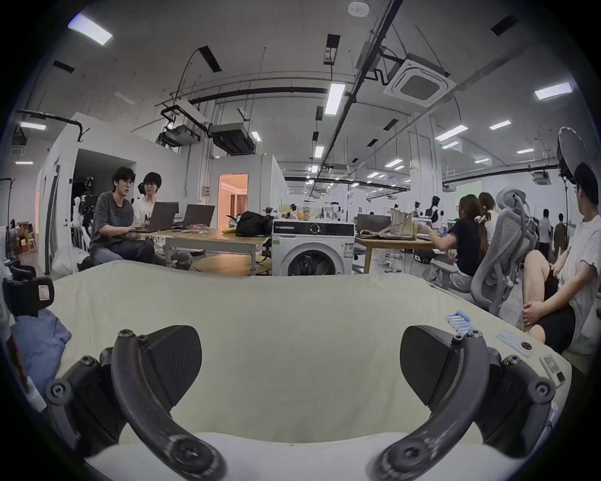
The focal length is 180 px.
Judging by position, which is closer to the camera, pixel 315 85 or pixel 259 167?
pixel 315 85

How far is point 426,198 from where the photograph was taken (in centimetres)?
500.1

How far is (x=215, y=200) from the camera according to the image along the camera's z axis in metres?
5.796

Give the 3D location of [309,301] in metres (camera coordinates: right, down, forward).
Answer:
(0.032, 0.221, 0.623)

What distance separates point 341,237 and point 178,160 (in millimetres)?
6212

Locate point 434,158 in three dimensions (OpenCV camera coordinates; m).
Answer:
(4.827, -2.952, 4.790)

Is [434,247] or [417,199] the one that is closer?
[434,247]

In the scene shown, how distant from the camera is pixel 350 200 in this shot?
7542mm

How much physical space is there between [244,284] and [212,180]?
618.4cm

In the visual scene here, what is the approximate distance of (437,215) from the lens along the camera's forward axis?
10.153 ft

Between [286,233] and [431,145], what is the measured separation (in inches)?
273.99

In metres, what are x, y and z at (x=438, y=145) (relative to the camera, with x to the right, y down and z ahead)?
(5.160, -3.555, 4.711)

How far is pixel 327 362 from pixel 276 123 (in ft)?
26.692

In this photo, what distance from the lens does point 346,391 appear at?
0.237 metres

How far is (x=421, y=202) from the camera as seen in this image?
505.8 cm

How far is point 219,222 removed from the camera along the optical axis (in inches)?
236.12

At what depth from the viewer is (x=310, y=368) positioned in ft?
0.987

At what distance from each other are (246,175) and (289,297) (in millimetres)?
5996

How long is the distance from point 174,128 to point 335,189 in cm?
668.3

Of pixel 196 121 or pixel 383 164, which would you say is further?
pixel 383 164

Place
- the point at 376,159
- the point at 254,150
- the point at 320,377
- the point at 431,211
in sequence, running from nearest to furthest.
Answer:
the point at 320,377
the point at 431,211
the point at 254,150
the point at 376,159

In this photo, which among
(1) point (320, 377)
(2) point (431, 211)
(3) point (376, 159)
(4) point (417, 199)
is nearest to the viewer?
(1) point (320, 377)

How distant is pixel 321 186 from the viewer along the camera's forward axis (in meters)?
7.845
